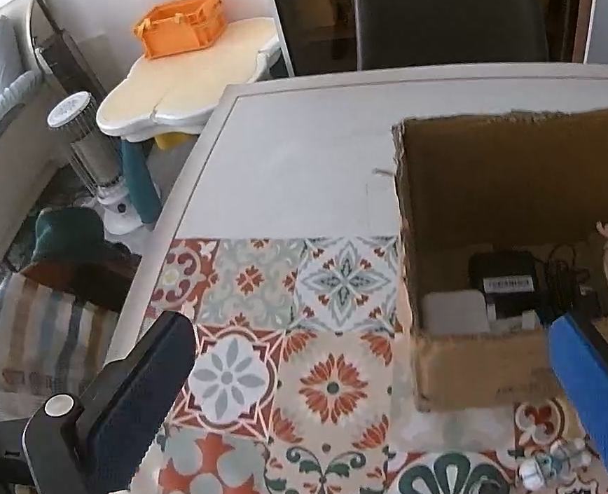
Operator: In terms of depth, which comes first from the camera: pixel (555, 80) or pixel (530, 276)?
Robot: Pixel (530, 276)
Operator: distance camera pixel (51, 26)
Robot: 137.2 cm
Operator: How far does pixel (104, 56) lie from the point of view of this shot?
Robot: 166.2 cm
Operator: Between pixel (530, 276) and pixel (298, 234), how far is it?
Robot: 22.6 cm
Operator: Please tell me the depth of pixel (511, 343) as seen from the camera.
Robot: 17.5 cm
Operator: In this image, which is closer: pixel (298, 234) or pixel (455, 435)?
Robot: Pixel (455, 435)
